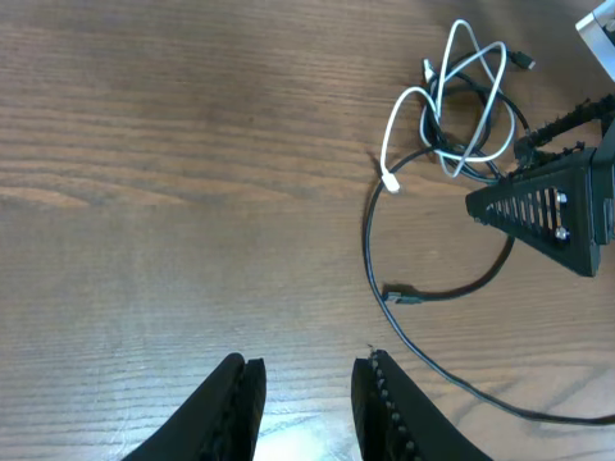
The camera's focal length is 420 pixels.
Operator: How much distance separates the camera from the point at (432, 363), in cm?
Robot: 37.1 cm.
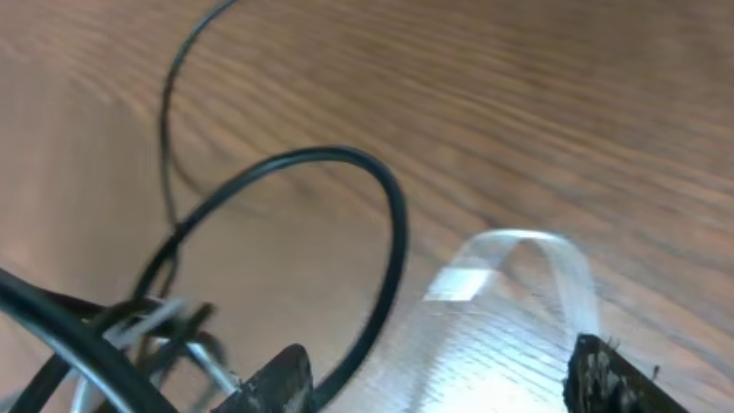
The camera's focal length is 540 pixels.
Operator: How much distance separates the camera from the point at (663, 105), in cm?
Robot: 22.8 cm.
